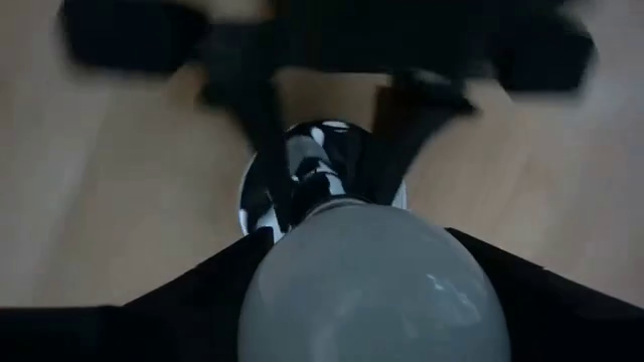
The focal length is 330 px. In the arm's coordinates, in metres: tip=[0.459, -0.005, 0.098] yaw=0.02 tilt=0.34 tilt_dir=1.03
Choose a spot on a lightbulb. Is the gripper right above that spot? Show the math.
Lightbulb: pixel (372, 287)
Where the gripper would land: (356, 238)
Offset right in the image ≈ -0.009 m, after correcting for the viewing angle (in raw pixels, the point is right of the landing spot)
Offset up in the image ≈ 0.002 m
Image right, in the arm's axes = (cos(yaw), sin(yaw)) = (cos(0.02), sin(0.02)) = (1.000, 0.020)
Image up, in the arm's axes = (-sin(yaw), cos(yaw)) = (-0.020, 1.000)
Move = offset right · image right + offset up · image up = -0.009 · (1.000, 0.020) + 0.002 · (-0.020, 1.000) = (-0.009, 0.002) m
Goal = tip + move = (0.459, -0.005) + (-0.009, 0.002) = (0.450, -0.003) m
Length of the move = √((-0.009)² + 0.002²) = 0.009 m
Lined up (within 0.02 m)? 0.009 < 0.02, so yes
